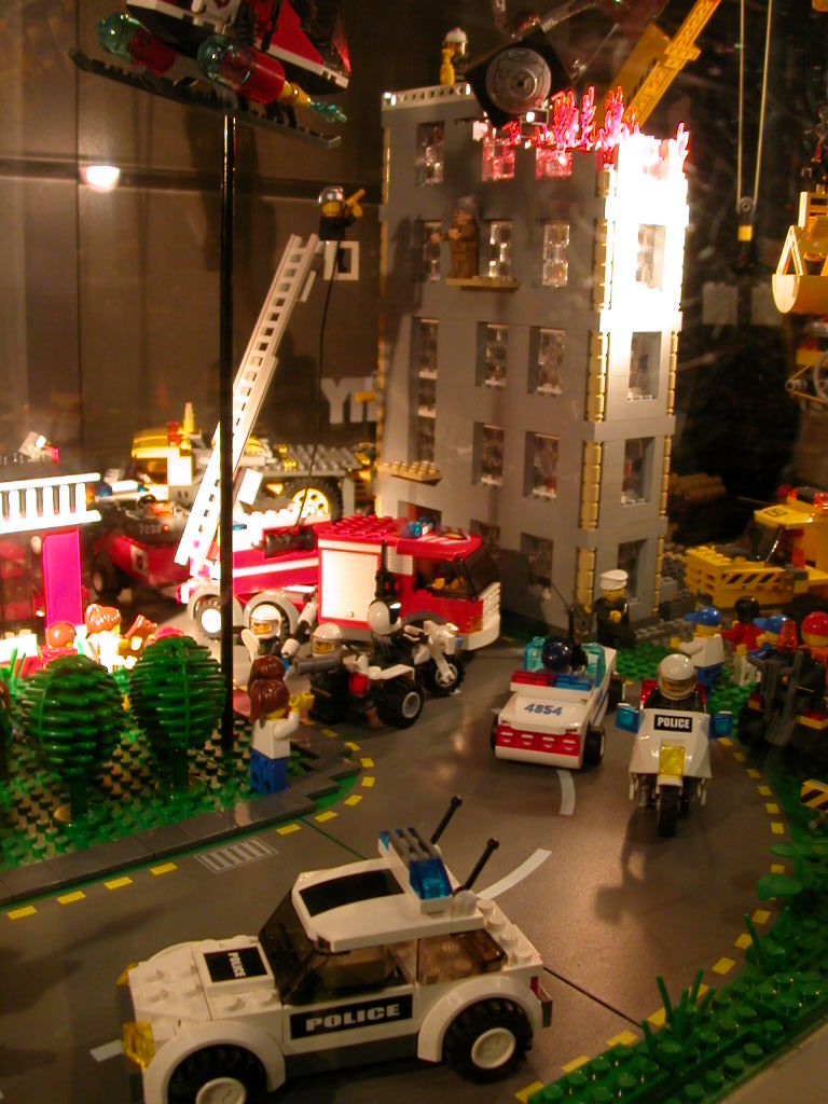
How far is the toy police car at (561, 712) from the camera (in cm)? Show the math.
Opposite edges: (562, 640), (539, 765)
Physical size ≈ 5.5 cm
Apparent size = √((562 - 539)² + (765 - 640)²) = 127 px
Focal length ≈ 1180 px
Depth = focal length × physical size / apparent size = 1180 × 5.5 / 127 = 51.1 cm
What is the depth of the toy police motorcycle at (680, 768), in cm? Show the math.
Opposite edges: (668, 706), (668, 838)
Physical size ≈ 4.8 cm
Apparent size = 838 - 706 = 132 px
Depth = focal length × physical size / apparent size = 1180 × 4.8 / 132 = 42.9 cm
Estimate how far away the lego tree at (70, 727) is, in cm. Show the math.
Opposite edges: (18, 688), (88, 805)
Physical size ≈ 4.6 cm
Apparent size = √((88 - 18)² + (805 - 688)²) = 136 px
Depth = focal length × physical size / apparent size = 1180 × 4.6 / 136 = 39.9 cm
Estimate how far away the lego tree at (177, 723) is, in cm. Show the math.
Opposite edges: (175, 635), (175, 791)
Physical size ≈ 5.6 cm
Apparent size = 791 - 635 = 156 px
Depth = focal length × physical size / apparent size = 1180 × 5.6 / 156 = 42.4 cm
